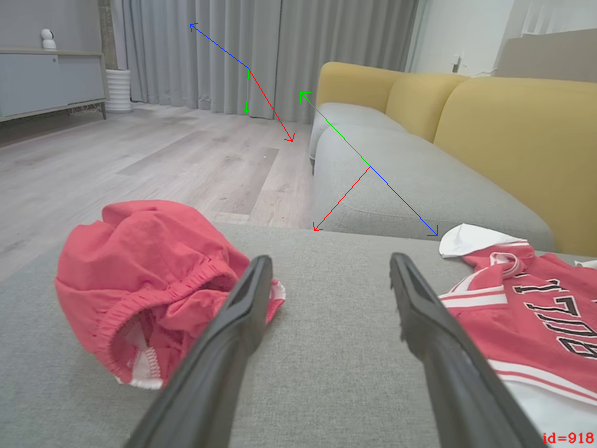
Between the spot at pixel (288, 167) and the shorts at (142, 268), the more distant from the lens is the spot at pixel (288, 167).
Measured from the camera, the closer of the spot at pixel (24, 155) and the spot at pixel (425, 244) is the spot at pixel (425, 244).
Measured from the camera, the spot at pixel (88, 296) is 0.20m away.
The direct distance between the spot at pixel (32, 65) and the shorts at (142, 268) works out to 2.44m.
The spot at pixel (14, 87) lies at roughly 1.83m from the camera.
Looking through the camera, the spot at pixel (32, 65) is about 1.92m away.
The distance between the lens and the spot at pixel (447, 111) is 1.48m.
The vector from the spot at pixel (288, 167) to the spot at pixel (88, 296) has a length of 1.88m.
